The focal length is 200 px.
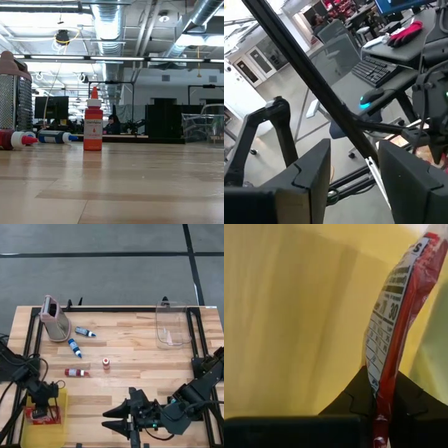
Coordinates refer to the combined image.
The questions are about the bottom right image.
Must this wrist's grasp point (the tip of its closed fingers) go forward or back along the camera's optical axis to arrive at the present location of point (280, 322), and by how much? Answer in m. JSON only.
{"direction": "forward", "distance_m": 0.060}

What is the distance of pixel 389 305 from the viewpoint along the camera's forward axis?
7.7 centimetres

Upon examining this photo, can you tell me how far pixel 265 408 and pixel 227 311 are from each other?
0.290 feet

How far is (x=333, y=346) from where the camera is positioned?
19.7 centimetres

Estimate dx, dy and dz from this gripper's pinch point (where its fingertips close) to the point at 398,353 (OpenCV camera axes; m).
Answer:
(-0.001, -0.014, -0.039)

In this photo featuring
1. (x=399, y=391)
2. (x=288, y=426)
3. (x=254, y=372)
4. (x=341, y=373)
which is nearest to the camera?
(x=288, y=426)

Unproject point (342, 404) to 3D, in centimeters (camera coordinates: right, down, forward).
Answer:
(0.2, 2.2, 6.3)

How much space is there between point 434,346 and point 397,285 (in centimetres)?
18.7

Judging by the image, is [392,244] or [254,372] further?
[392,244]

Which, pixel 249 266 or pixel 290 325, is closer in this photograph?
pixel 249 266

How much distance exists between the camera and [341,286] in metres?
0.183

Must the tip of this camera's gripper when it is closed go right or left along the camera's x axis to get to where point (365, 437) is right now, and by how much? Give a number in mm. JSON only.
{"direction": "left", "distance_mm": 18}

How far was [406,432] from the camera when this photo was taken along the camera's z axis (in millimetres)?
59

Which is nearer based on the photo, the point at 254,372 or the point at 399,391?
the point at 399,391

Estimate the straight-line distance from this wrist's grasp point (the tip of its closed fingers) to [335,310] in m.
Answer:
0.094

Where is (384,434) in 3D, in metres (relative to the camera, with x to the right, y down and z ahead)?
(0.018, 0.036, 0.072)

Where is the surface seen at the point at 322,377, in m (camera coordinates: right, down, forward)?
(-0.013, 0.041, 0.202)

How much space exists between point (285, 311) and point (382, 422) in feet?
0.401

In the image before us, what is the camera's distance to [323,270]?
0.172m

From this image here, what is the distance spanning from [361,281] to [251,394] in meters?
0.137

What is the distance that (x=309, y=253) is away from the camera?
0.164m

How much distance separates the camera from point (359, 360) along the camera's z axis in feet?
0.708

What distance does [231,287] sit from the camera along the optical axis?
0.146 m

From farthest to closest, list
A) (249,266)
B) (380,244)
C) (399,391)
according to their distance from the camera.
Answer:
(380,244), (249,266), (399,391)

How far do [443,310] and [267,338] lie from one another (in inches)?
7.47

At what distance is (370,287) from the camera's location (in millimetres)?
196

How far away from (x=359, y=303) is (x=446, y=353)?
117mm
